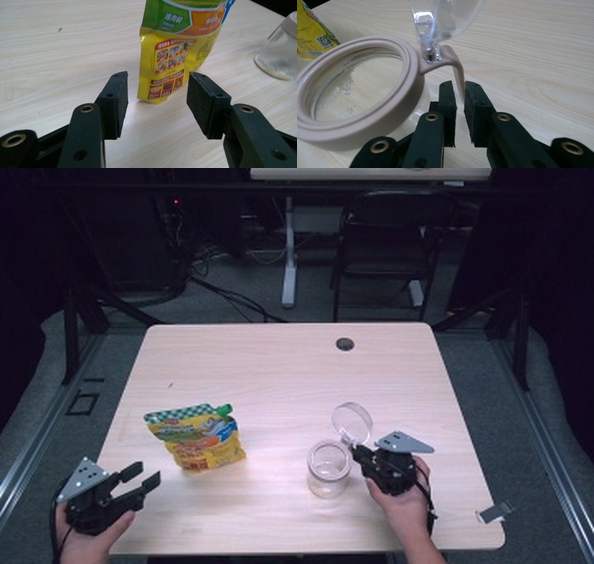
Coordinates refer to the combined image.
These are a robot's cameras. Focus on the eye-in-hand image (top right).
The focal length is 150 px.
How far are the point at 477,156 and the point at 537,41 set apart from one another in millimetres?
197

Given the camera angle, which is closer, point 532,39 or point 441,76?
point 441,76

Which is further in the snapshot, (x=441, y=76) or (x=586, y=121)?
(x=441, y=76)

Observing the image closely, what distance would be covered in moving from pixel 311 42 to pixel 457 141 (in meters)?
0.252

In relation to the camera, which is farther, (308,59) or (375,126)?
(308,59)

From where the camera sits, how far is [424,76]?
0.326ft

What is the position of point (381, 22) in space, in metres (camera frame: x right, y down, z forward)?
(-0.138, -0.132, 0.327)

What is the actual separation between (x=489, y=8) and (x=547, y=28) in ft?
0.389

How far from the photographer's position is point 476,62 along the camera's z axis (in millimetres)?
217

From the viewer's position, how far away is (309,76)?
9.6cm

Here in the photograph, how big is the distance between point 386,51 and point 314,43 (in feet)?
0.620

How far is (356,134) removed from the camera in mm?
68

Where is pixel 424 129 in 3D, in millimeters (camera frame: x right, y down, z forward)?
(-8, 19, 62)

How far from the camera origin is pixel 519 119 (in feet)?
0.516

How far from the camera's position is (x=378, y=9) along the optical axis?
37.3 centimetres

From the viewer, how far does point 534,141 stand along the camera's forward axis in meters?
0.055

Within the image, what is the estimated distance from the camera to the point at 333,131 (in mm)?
68

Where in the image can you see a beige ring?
(360, 91)
